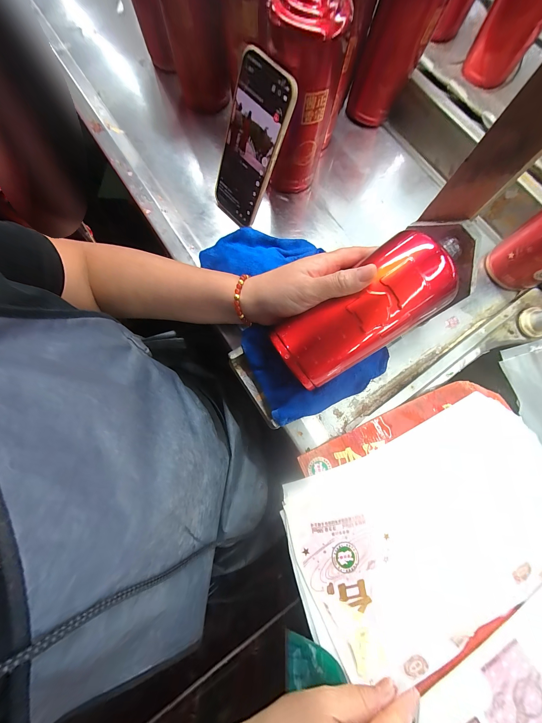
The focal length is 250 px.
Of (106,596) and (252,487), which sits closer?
(106,596)

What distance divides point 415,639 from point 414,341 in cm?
31.6

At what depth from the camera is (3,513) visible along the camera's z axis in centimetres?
12.5

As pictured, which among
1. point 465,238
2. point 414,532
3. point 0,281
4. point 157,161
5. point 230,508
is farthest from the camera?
point 157,161

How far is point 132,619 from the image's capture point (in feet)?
0.557

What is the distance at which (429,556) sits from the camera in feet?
0.904

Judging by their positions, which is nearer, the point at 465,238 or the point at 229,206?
the point at 465,238

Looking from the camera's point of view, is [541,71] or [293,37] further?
[293,37]

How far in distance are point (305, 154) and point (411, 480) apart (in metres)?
0.430

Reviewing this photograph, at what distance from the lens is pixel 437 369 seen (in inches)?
12.94

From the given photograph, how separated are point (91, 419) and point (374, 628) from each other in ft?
1.063

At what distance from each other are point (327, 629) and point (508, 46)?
2.517 ft

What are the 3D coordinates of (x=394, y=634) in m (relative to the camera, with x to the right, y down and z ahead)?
(0.120, 0.264, 0.244)

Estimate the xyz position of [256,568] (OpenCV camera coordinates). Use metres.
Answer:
(-0.047, 0.664, 0.812)

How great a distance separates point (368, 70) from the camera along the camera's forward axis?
383 millimetres

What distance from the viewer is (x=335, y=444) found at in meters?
0.302

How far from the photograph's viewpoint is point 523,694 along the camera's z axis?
24.6 cm

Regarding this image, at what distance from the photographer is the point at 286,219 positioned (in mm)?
384

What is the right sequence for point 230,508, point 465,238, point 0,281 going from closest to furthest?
point 0,281 < point 465,238 < point 230,508

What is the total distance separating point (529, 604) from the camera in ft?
0.865

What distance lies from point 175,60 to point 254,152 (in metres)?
0.207

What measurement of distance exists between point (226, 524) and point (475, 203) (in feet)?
1.460

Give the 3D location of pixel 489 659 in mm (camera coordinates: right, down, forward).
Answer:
(218, 298, 253)
